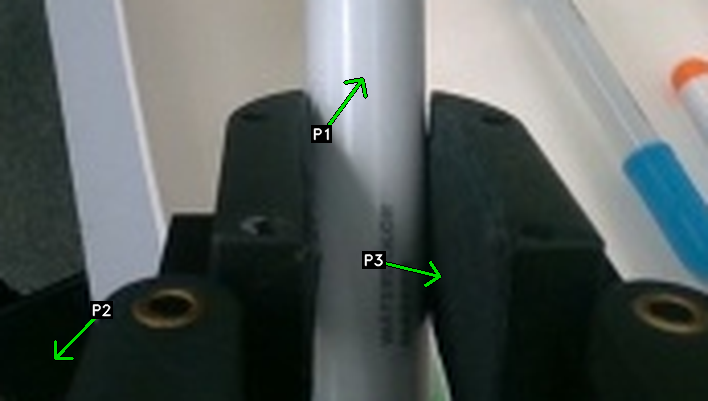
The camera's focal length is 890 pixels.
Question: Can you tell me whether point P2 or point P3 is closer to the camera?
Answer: point P3

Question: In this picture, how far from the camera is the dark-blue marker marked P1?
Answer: ~10 centimetres

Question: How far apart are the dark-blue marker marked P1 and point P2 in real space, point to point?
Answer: ~40 centimetres

